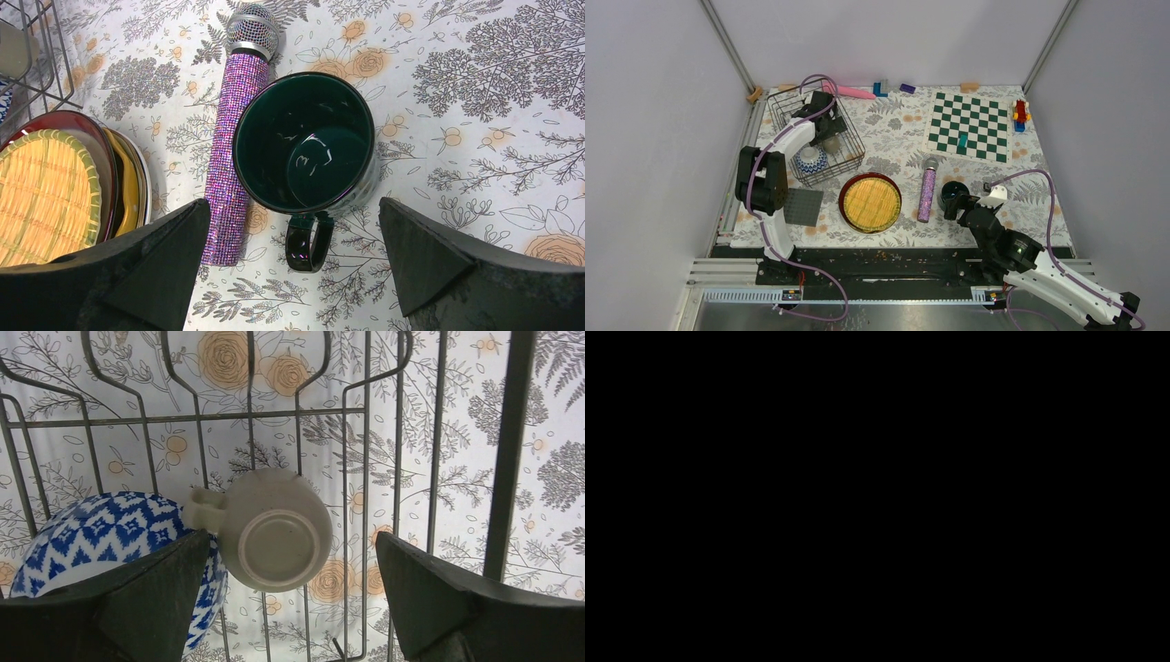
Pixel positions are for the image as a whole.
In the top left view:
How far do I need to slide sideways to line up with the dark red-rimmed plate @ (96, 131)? left by 18.1cm
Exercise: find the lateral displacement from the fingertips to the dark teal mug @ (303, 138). right by 0.8cm
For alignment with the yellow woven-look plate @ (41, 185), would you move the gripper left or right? left
